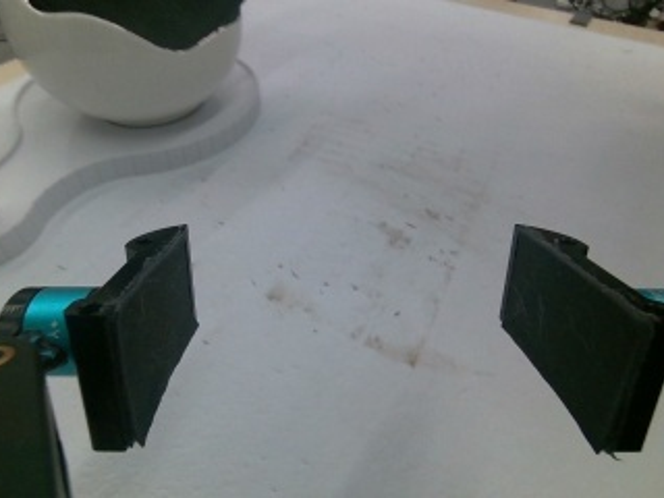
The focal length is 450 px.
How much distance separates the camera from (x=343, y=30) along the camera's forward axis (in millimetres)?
453

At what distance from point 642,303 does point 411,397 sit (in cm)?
12.2

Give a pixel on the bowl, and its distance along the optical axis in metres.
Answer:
(129, 71), 0.235 metres

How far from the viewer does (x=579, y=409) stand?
85 millimetres

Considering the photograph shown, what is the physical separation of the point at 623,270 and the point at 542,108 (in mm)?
171

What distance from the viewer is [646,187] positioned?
0.30 metres

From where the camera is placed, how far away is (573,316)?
0.283 ft

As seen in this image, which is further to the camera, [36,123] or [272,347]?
[36,123]

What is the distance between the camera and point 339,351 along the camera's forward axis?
19.7cm

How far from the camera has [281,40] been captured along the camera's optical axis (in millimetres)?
425

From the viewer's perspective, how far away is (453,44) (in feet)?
1.46

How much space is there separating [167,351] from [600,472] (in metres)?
0.17

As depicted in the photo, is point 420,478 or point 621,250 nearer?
point 420,478

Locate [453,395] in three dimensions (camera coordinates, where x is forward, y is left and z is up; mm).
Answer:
(187, -49, -60)

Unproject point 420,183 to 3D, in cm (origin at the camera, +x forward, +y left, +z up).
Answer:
(28.4, -5.4, 4.1)

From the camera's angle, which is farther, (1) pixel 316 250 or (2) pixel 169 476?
(1) pixel 316 250

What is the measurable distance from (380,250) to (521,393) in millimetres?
95

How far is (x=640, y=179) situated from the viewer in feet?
1.00
